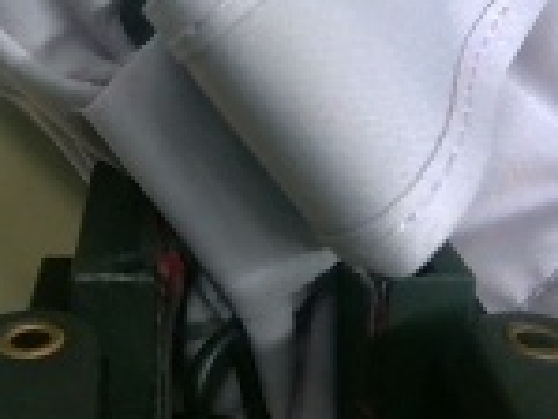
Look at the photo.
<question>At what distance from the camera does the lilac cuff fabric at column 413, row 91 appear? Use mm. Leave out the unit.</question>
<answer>79</answer>
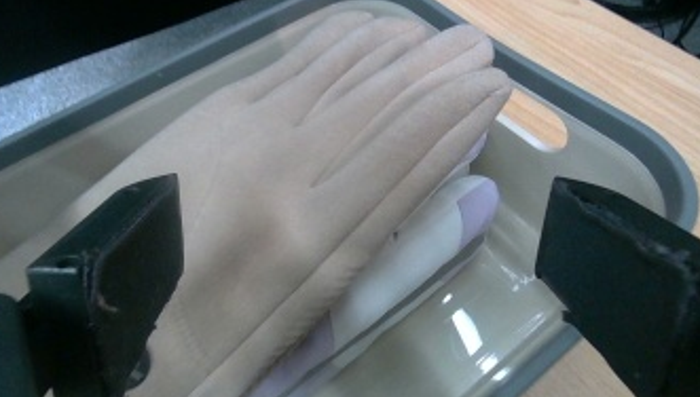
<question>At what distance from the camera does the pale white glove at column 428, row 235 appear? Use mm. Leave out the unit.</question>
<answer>183</answer>
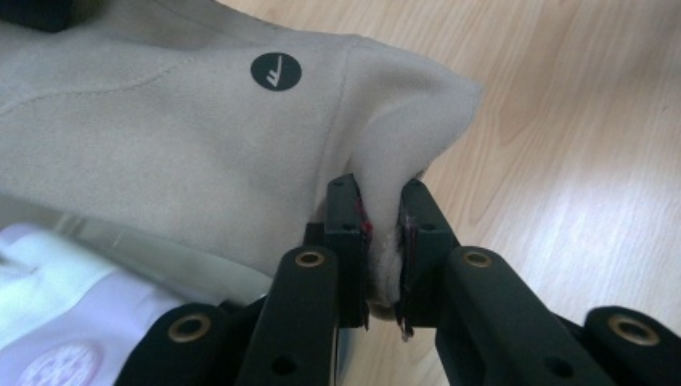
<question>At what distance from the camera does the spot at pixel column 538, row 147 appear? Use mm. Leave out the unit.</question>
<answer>222</answer>
